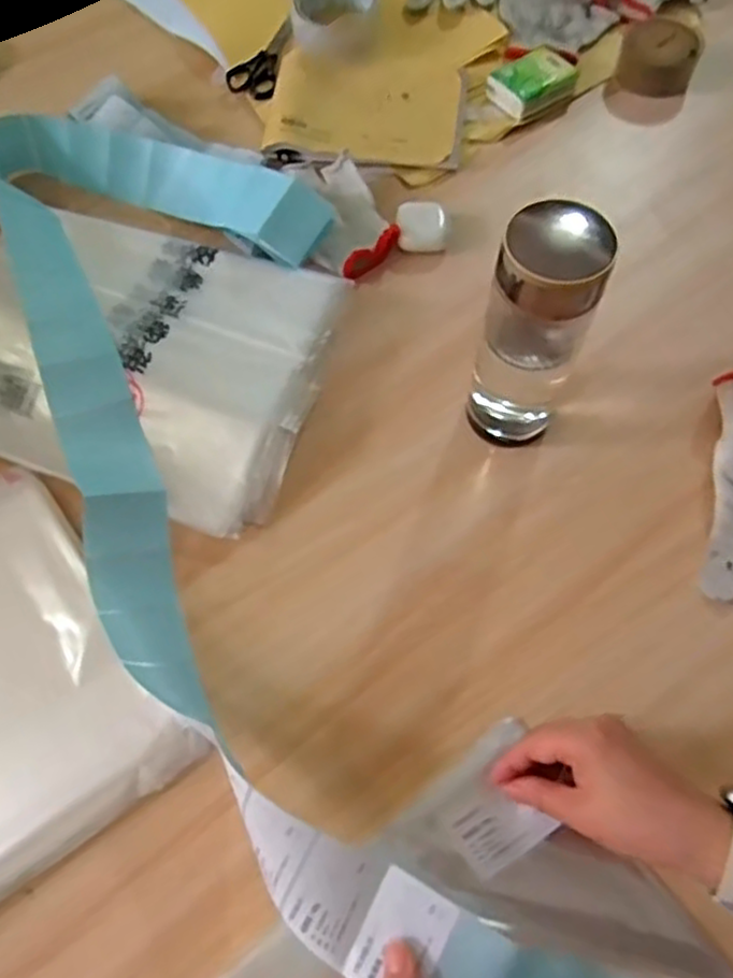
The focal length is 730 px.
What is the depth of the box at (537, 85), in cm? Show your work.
Edge pixels: (493, 105), (569, 61)
Real size ≈ 8.6 cm
Apparent size = √((569 − 493)² + (105 − 61)²) = 88 px
Distance = focal length × real size / apparent size = 730 × 8.6 / 88 = 71.3 cm
